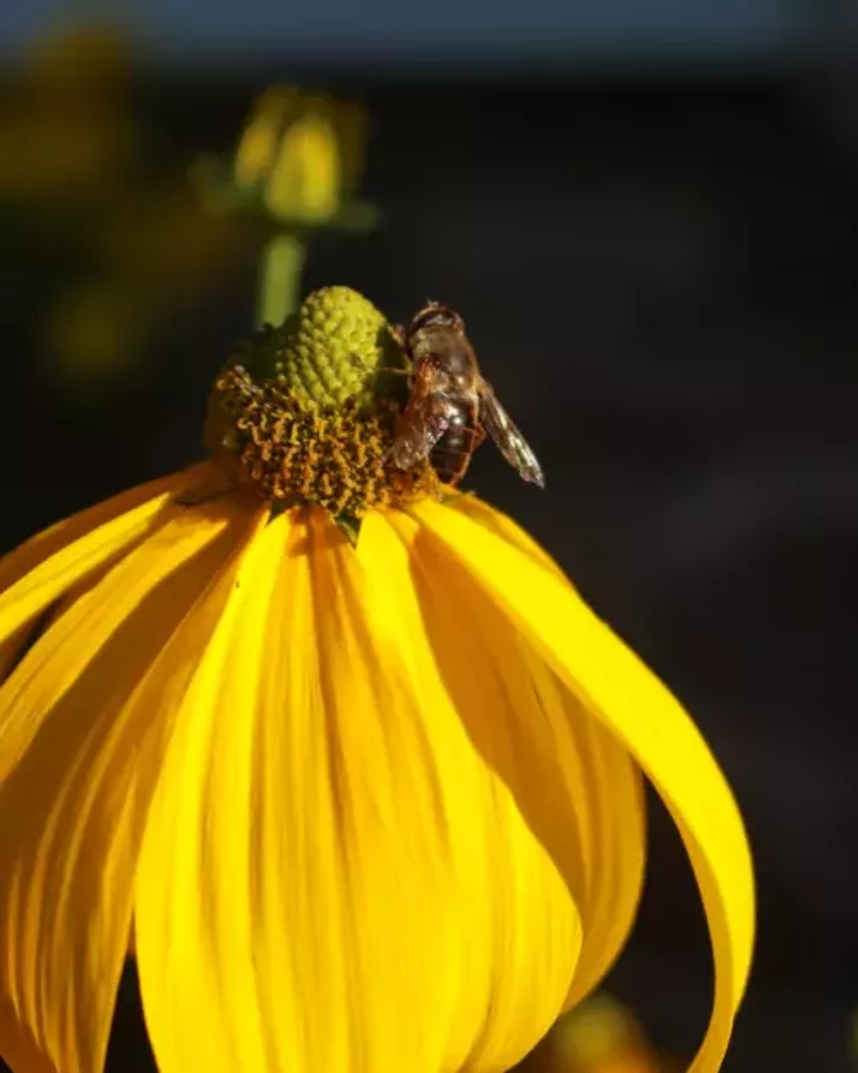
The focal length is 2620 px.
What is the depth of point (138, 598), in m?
0.186
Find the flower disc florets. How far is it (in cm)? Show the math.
Pixel: (318, 411)
Edges: (306, 299), (338, 521)
Size in the image = √((338 − 306)² + (521 − 299)²) = 224 px
Actual size ≈ 1.7 cm
Depth = focal length × actual size ÷ size in the image = 2620 × 1.7 ÷ 224 = 19.9 cm
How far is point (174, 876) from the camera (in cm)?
17.5
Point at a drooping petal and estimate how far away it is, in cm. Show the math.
Pixel: (543, 752)
Edges: (402, 515), (628, 927)
Size in the image = √((628 − 402)² + (927 − 515)²) = 470 px
Actual size ≈ 3.4 cm
Depth = focal length × actual size ÷ size in the image = 2620 × 3.4 ÷ 470 = 19.0 cm
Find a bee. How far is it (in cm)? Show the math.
Pixel: (452, 404)
Edges: (417, 313), (539, 486)
Size in the image = √((539 − 417)² + (486 − 313)²) = 212 px
Actual size ≈ 1.6 cm
Depth = focal length × actual size ÷ size in the image = 2620 × 1.6 ÷ 212 = 19.8 cm
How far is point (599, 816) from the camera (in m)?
0.191
